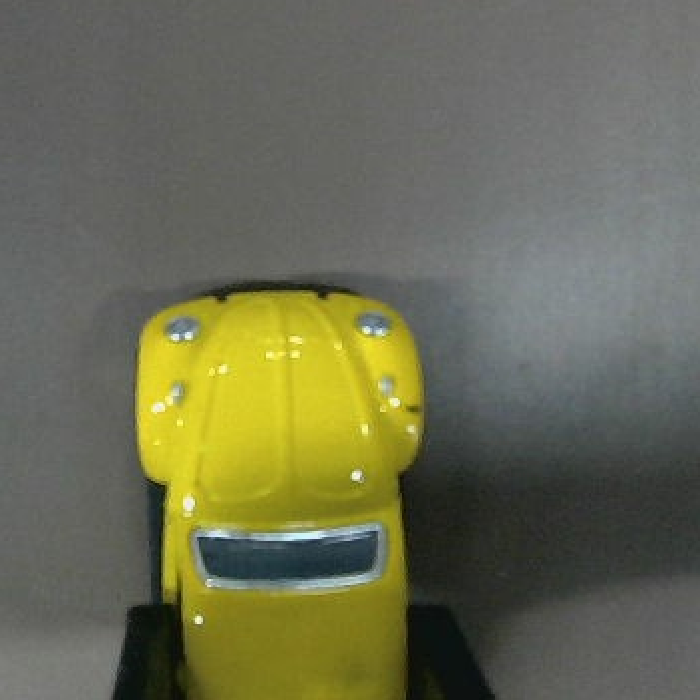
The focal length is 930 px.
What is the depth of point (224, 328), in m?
0.150
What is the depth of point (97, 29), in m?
0.166
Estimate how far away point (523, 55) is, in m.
0.168
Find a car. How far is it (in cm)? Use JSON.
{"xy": [276, 391], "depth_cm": 14.5}
